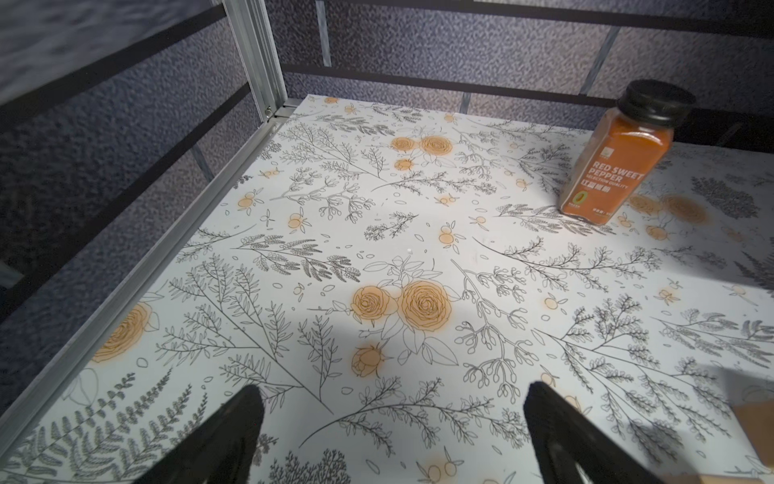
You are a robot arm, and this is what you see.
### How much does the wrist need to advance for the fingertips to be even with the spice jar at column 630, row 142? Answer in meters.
~0.149 m

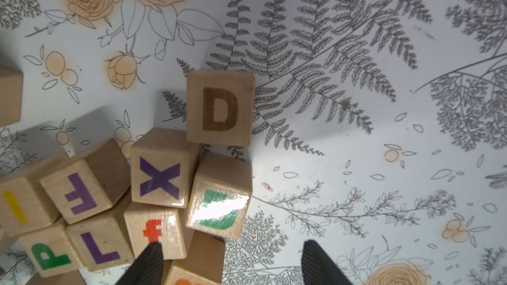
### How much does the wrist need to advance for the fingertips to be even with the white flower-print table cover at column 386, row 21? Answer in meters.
~0.063 m

